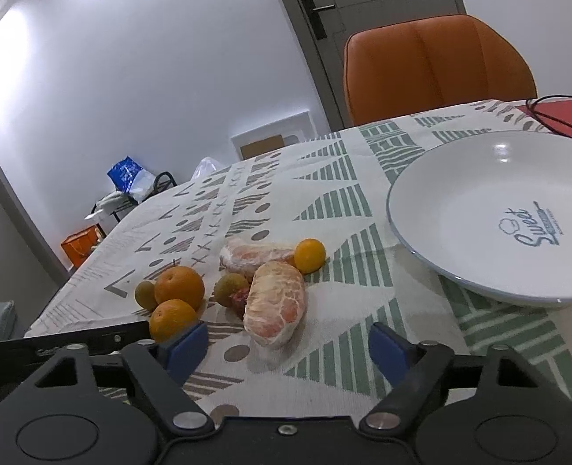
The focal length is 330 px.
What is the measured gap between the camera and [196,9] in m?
1.33

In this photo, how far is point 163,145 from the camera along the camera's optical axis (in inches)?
69.88

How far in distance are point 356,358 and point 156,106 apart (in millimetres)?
1838

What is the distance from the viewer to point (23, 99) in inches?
64.12

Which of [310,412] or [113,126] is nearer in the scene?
[310,412]

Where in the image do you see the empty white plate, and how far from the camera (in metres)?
[511,216], 0.197 metres

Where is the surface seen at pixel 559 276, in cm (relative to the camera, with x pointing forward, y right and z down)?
(14.0, 15.8, 2.3)

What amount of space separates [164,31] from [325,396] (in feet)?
5.96

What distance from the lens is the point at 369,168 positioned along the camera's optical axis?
339 mm

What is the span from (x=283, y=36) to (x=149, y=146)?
3.243 ft

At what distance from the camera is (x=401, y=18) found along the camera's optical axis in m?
1.25

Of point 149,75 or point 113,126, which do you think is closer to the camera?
point 149,75

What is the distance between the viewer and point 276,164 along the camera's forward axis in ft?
1.51

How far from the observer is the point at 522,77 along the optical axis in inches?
20.57

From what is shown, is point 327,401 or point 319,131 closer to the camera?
point 327,401

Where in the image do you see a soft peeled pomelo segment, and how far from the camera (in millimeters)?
[275, 304], 194 millimeters

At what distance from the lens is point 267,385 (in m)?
0.17

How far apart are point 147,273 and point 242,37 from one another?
148.0 cm

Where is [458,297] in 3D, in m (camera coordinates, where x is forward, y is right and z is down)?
(0.168, 0.099, 0.037)
